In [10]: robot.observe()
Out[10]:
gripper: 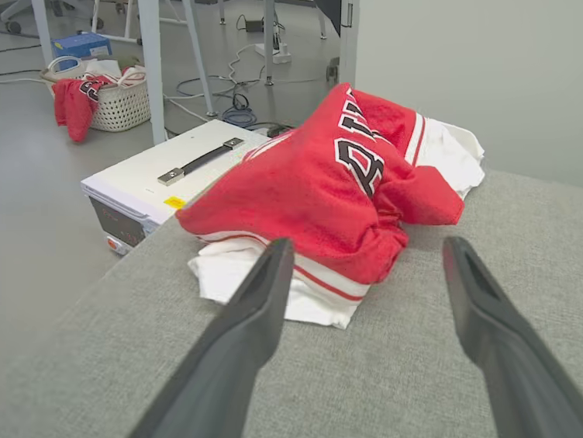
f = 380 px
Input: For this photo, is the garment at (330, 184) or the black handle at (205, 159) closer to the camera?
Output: garment
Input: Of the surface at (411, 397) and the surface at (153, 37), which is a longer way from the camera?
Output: surface at (153, 37)
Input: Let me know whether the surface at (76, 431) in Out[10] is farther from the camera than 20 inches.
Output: No.
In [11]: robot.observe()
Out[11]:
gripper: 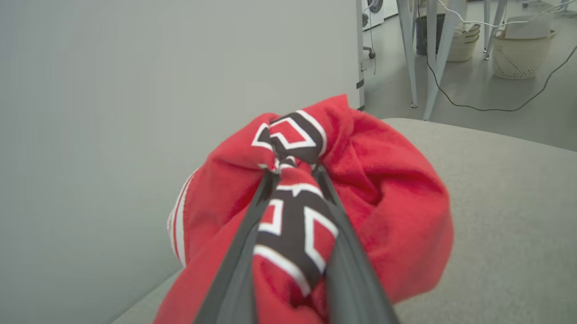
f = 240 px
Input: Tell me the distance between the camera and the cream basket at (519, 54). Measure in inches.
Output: 54.6
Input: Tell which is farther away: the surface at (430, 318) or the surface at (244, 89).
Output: surface at (244, 89)
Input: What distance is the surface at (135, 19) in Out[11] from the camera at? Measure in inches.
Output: 14.0
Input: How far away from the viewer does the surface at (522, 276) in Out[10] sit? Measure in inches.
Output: 9.7
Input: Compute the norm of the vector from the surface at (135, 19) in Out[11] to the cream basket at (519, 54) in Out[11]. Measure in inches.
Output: 79.1
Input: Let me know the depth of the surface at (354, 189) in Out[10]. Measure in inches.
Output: 8.8
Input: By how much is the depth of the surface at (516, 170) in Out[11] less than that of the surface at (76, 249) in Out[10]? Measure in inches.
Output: 20.0
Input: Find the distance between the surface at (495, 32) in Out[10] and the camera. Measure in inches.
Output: 19.3
